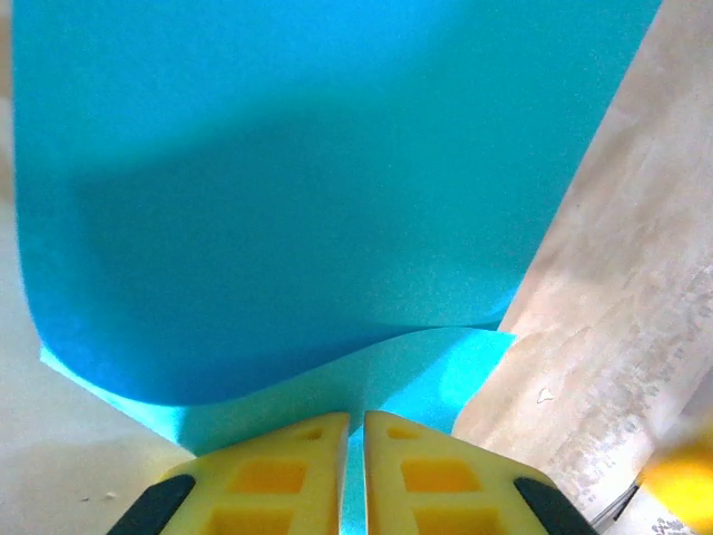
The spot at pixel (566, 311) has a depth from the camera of 14 cm.
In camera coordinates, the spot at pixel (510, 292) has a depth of 11 cm.
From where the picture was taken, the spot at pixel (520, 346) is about 13 cm away.
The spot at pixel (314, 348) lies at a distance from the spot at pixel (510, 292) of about 6 cm.
